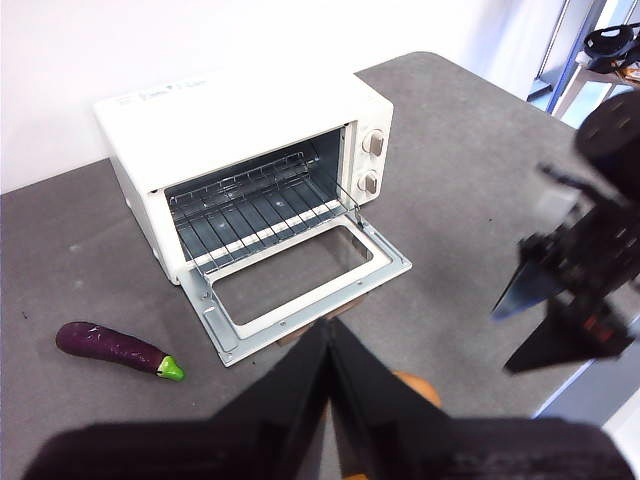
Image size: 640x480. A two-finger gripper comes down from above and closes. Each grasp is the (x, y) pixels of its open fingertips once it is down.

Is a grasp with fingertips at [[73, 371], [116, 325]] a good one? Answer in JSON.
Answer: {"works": true}

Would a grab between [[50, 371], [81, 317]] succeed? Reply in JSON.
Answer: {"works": false, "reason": "off_balance"}

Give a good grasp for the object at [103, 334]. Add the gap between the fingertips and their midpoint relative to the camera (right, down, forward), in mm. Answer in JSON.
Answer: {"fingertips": [[106, 380], [140, 330]], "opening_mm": 73, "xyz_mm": [-256, 143, 574]}

